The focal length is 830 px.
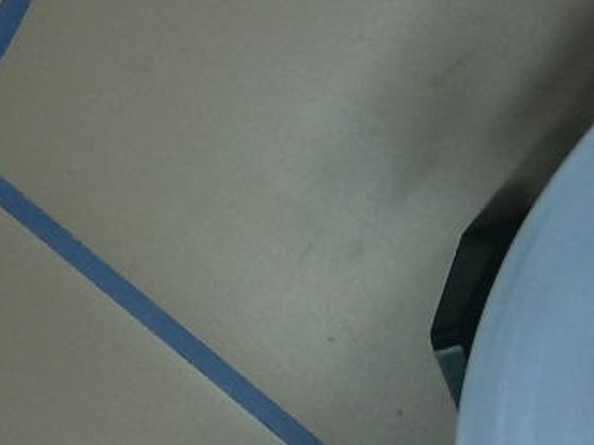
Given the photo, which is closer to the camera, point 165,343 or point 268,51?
point 268,51

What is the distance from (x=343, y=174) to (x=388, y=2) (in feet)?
0.187

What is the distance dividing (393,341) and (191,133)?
98 millimetres

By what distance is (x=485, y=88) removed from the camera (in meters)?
0.249

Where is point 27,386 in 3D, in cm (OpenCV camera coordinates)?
(-10.5, 6.4, 33.3)

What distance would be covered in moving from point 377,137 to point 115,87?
0.302 feet

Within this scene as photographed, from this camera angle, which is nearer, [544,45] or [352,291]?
[544,45]

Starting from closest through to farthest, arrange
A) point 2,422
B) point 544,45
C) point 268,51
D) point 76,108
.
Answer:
point 544,45 < point 268,51 < point 76,108 < point 2,422

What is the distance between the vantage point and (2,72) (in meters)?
0.295

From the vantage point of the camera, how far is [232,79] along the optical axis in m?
0.272

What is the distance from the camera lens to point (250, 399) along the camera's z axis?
30.5 cm

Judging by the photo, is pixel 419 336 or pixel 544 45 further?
pixel 419 336

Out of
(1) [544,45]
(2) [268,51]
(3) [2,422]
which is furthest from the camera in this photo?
(3) [2,422]

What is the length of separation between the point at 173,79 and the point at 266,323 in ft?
0.297

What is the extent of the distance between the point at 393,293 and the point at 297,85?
0.076 m

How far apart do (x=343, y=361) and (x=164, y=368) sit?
0.226ft

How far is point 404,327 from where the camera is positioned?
0.280 metres

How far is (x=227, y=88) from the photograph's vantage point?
0.273m

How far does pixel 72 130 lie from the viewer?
0.963 ft

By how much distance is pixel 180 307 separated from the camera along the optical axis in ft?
0.994

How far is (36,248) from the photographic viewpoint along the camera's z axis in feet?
1.026

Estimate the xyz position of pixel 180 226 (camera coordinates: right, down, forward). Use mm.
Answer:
(-41, 1, 293)

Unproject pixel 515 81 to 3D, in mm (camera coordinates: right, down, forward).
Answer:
(66, -42, 246)
